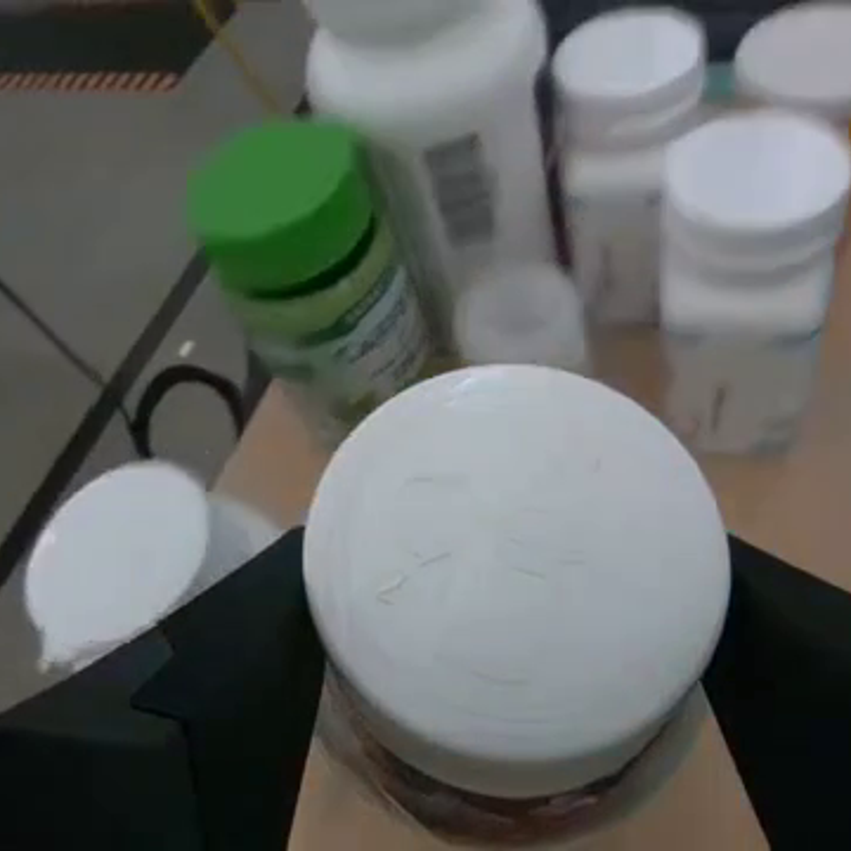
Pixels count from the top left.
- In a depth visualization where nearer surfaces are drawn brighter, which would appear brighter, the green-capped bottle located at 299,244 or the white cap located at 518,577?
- the white cap
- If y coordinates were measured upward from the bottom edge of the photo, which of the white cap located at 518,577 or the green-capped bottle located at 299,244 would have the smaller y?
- the white cap
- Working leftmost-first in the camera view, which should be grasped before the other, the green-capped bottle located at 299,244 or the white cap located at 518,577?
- the green-capped bottle
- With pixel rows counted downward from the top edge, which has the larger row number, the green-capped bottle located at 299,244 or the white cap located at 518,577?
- the white cap
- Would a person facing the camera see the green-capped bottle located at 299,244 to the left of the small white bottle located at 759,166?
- no
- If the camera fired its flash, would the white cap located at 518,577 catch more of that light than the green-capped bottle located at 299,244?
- yes
